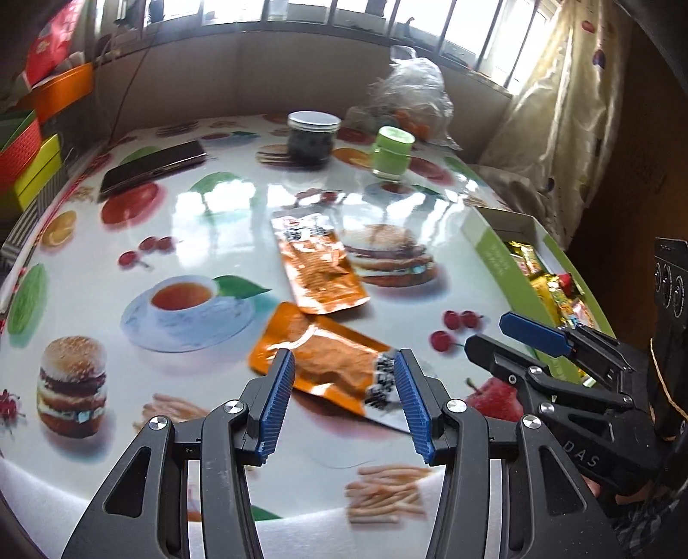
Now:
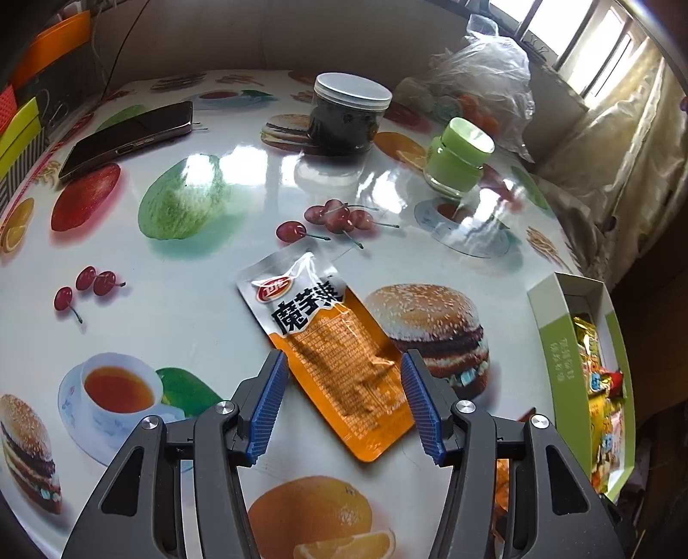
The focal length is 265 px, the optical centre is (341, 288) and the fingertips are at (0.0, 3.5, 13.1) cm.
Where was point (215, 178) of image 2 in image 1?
[233, 184]
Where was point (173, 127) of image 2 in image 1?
[193, 156]
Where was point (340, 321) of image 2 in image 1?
[325, 239]
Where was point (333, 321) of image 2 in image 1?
[321, 240]
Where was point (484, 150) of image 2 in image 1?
[407, 142]
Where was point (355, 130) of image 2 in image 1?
[319, 149]
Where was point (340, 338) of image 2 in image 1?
[326, 248]
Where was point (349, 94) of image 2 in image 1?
[311, 123]
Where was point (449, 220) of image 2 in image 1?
[393, 193]
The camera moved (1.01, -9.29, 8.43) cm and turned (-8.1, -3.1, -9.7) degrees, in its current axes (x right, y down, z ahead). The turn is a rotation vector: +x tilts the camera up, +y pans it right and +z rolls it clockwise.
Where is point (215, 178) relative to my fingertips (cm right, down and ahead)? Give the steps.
Same point in image 1: (233, 184)
Lens distortion: too large to triangulate
Estimated depth ≈ 17.2 cm
Right of the camera ≈ -9.6 cm
Down from the camera ≈ -8.4 cm
Offset = (right, down, depth) - fingertips = (-9.6, -8.4, 17.2) - (0.0, 3.5, 13.1) = (-9.6, -11.9, 4.1) cm
If I closed now, would that point be between the fingertips? no
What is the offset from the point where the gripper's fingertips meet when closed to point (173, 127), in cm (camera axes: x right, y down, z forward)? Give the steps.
Same point in image 1: (193, 156)
Lens distortion: too large to triangulate
Estimated depth ≈ 17.9 cm
Right of the camera ≈ -16.0 cm
Down from the camera ≈ -15.4 cm
Offset = (right, down, depth) - fingertips = (-16.0, -15.4, 17.9) - (0.0, 3.5, 13.1) = (-16.0, -18.9, 4.8) cm
If I closed now, would that point be between the fingertips? no
